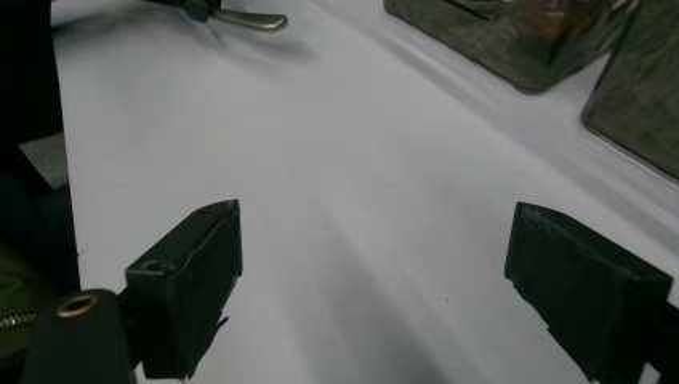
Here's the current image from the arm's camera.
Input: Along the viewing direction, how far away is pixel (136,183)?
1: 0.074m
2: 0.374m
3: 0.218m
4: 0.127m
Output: 3: 0.218m
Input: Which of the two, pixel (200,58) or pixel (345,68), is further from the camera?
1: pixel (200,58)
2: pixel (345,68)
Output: 1: pixel (200,58)
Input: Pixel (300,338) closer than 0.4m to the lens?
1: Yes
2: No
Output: 1: Yes
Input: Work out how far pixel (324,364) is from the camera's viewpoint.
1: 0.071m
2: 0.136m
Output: 2: 0.136m
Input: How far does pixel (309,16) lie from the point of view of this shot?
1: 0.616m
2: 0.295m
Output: 2: 0.295m
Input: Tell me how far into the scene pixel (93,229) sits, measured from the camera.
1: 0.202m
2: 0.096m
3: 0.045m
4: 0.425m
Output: 1: 0.202m
